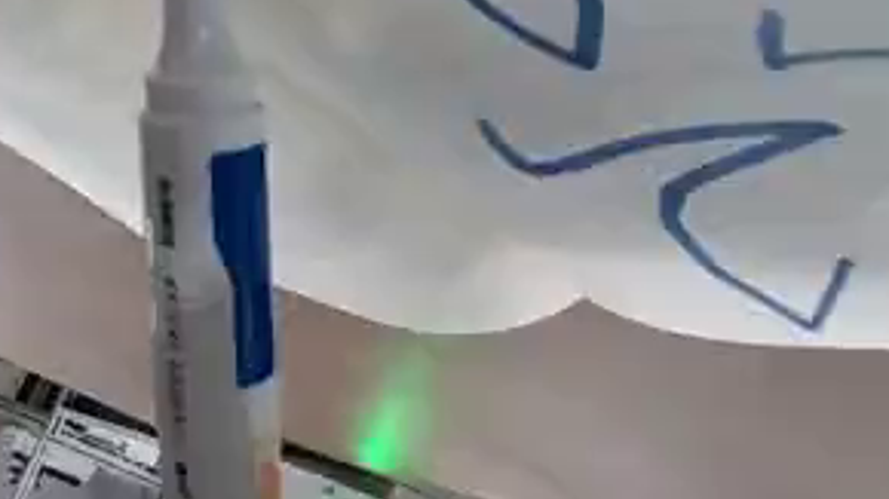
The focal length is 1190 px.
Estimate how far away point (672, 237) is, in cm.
16.7
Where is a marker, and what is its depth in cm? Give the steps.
Pixel: (206, 160)
Opposite edges: (153, 376), (273, 370)
Size in the image = √((273 − 153)² + (376 − 370)²) = 120 px
True size ≈ 1.3 cm
Distance from the camera = focal length × true size / size in the image = 1190 × 1.3 / 120 = 12.9 cm
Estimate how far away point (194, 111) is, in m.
0.12
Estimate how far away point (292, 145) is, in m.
0.19
